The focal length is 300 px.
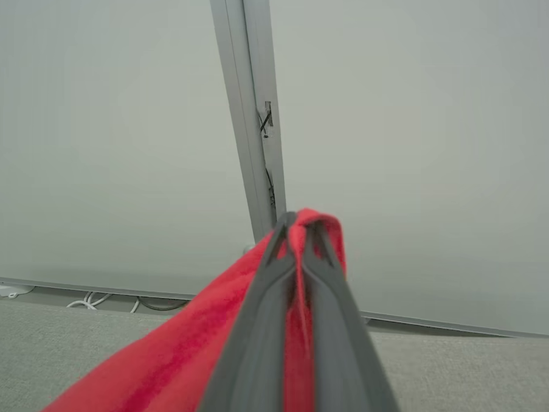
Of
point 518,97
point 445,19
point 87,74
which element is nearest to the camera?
point 445,19

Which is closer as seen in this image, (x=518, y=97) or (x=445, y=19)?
(x=445, y=19)

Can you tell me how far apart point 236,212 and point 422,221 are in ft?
1.004

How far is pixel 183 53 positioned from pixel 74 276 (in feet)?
1.927

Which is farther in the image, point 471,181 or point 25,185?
point 25,185

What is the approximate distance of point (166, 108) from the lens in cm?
42.5

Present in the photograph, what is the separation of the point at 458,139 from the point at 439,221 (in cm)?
13.9

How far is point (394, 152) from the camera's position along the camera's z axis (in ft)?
1.306

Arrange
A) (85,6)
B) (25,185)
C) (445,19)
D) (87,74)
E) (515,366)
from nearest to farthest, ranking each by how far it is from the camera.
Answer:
(515,366) < (445,19) < (85,6) < (87,74) < (25,185)

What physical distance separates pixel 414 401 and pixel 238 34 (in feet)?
1.365

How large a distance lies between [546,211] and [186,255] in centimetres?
61.8

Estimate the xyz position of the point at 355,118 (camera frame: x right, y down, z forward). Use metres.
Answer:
(0.107, -0.115, 0.384)

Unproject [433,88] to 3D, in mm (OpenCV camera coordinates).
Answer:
(194, -144, 342)

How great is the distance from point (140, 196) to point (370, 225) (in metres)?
0.393

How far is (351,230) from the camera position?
493 millimetres

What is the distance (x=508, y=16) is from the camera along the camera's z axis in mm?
286

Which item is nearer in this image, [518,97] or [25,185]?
[518,97]

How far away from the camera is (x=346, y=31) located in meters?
0.329

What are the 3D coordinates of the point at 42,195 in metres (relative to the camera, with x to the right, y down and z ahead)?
(-0.425, -0.019, 0.572)

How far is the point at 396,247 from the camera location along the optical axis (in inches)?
19.48

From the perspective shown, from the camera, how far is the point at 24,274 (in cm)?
73.9

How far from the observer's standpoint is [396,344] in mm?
282

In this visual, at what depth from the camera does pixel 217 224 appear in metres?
0.534
